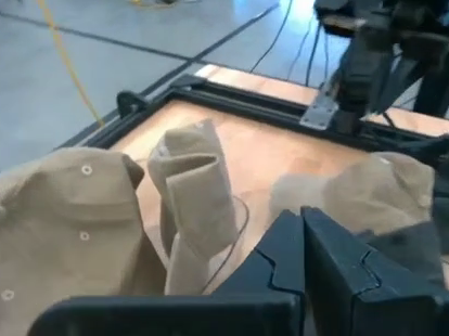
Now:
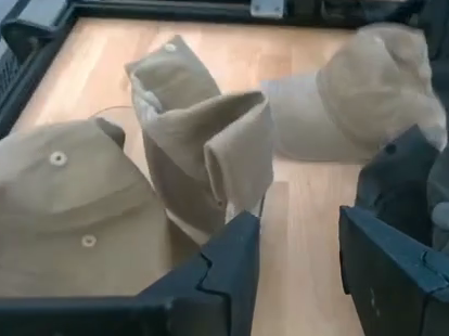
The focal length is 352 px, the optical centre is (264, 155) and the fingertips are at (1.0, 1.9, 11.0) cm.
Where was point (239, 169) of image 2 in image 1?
[185, 204]
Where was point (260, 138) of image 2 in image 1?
[208, 189]
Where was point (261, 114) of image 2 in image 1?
[210, 169]
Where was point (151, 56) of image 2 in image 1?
[183, 128]
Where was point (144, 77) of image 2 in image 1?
[171, 139]
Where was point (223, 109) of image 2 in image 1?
[190, 162]
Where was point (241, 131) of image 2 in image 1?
[192, 177]
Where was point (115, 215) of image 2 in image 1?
[106, 220]
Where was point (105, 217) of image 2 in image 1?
[100, 219]
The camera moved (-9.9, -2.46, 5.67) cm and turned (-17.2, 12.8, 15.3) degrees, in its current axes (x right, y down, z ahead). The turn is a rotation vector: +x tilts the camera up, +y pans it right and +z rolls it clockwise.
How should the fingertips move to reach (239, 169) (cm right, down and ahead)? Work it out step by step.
Same point in image 1: (185, 204)
Lens distortion: small
Corrected for the turn = (185, 204) rotated by (17.2, -12.8, -15.3) degrees = (101, 130)
Parallax in x = 101 - 239 = -138 px
Pixels from centre = 101 - 264 = -163 px
Depth = (focal length × move right - pixels from centre × move ahead) / parallax = (352 × (-9.9) - (-163) × 5.67) / (-138) = (-3484.8 - (-924.21)) / (-138) = -2560.59 / (-138) = 18.6 cm
Right of the camera = (x - centre x) × depth / focal length = (239 - 264) × 18.6 / 352 = -1.3 cm
Down from the camera = (y - centre y) × depth / focal length = (169 - 155) × 18.6 / 352 = 0.7 cm
From the fingertips = (right, down, depth) - fingertips = (-1.3, 0.7, 18.6) - (1.0, 1.9, 11.0) = (-2.3, -1.2, 7.6) cm
If I closed now, would that point be between the fingertips? no
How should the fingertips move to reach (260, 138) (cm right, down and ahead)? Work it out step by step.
Same point in image 1: (208, 189)
Lens distortion: small
Corrected for the turn = (208, 189) rotated by (17.2, -12.8, -15.3) degrees = (120, 108)
Parallax in x = 120 - 260 = -140 px
Pixels from centre = 120 - 264 = -144 px
Depth = (focal length × move right - pixels from centre × move ahead) / parallax = (352 × (-9.9) - (-144) × 5.67) / (-140) = (-3484.8 - (-816.48)) / (-140) = -2668.32 / (-140) = 19.1 cm
Right of the camera = (x - centre x) × depth / focal length = (260 - 264) × 19.1 / 352 = -0.2 cm
Down from the camera = (y - centre y) × depth / focal length = (138 - 155) × 19.1 / 352 = -0.9 cm
From the fingertips = (right, down, depth) - fingertips = (-0.2, -0.9, 19.1) - (1.0, 1.9, 11.0) = (-1.2, -2.8, 8.1) cm
If I closed now, would that point be between the fingertips? no
